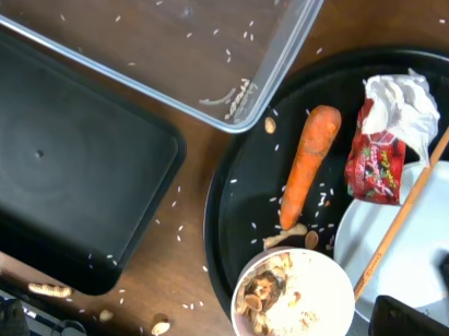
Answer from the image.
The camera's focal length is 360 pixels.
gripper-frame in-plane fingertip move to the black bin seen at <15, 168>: Left by 195 mm, down by 68 mm
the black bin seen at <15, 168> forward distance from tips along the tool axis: 271 mm
